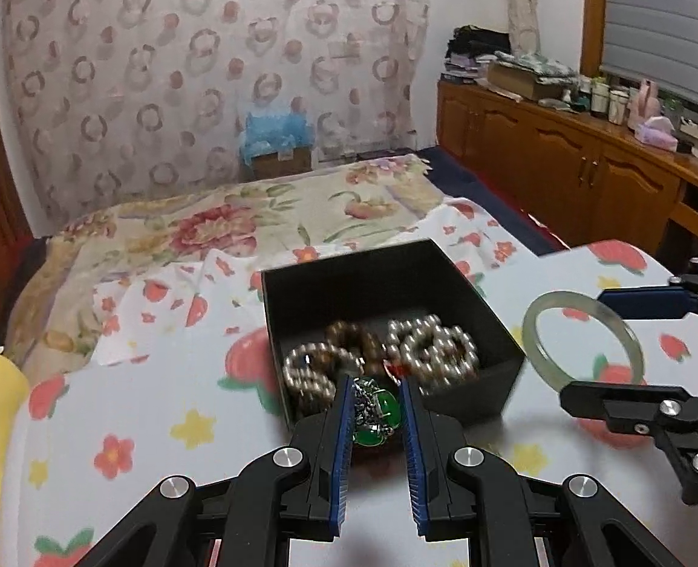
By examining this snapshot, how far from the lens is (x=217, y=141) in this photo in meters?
1.79

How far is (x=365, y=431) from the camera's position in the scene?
0.12m

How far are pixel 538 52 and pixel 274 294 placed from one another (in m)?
2.17

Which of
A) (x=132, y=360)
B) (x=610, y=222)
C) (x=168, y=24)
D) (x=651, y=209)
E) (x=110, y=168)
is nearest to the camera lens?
(x=132, y=360)

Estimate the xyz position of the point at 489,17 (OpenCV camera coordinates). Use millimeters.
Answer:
(821, -1660, 1743)

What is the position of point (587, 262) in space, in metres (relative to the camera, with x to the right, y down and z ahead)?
(0.254, -0.024, 0.339)

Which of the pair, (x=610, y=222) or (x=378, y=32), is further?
(x=378, y=32)

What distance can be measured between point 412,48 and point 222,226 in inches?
61.05

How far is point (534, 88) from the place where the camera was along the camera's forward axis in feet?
4.37

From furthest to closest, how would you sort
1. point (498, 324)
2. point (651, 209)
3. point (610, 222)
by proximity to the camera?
point (610, 222) → point (651, 209) → point (498, 324)

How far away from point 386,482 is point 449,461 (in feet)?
0.44

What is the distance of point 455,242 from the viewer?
83.9 cm

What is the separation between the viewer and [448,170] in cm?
126.1

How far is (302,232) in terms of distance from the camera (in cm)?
100.0

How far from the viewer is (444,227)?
88.9 cm

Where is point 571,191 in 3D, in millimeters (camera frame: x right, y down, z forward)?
(914, -390, 1314)

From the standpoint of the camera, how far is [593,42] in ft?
4.16

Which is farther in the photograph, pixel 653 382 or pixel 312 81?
pixel 312 81

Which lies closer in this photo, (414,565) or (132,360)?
(414,565)

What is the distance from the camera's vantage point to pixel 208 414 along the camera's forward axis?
0.749 ft

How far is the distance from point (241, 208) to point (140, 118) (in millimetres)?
1054

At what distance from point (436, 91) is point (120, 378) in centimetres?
227.2

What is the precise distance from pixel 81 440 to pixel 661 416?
33.5 cm
